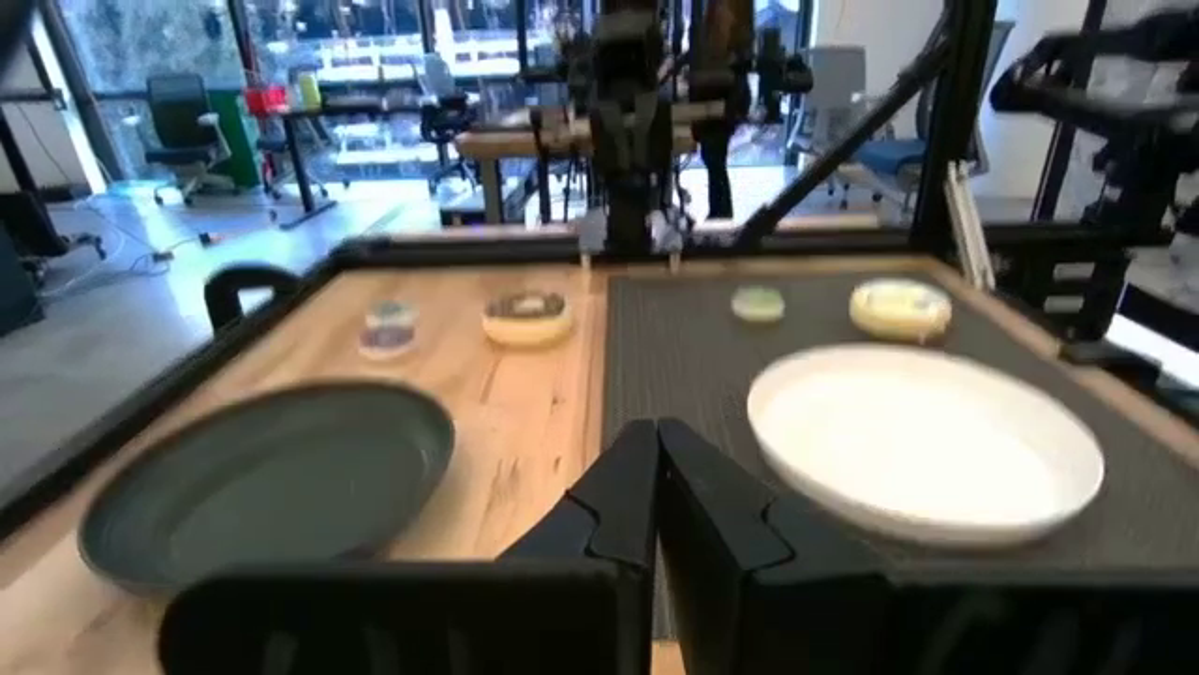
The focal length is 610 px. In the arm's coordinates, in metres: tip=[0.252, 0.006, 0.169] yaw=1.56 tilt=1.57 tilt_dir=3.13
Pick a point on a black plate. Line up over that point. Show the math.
Black plate: pixel (293, 479)
Going straight down, the gripper lands: below the image
Offset right in the image ≈ -0.206 m
Offset up in the image ≈ 0.222 m
Image right, in the arm's axes = (cos(yaw), sin(yaw)) = (cos(1.56), sin(1.56)) = (0.011, 1.000)
Image up, in the arm's axes = (-sin(yaw), cos(yaw)) = (-1.000, 0.011)
Move = offset right * image right + offset up * image up = -0.206 * (0.011, 1.000) + 0.222 * (-1.000, 0.011) = (-0.224, -0.204) m
Target = tip + move = (0.252, 0.006) + (-0.224, -0.204) = (0.028, -0.198) m
Length of the move = sqrt((-0.224)^2 + (-0.204)^2) = 0.303 m
Lined up to begin with (within 0.02 m)? 0.303 >= 0.02, so no
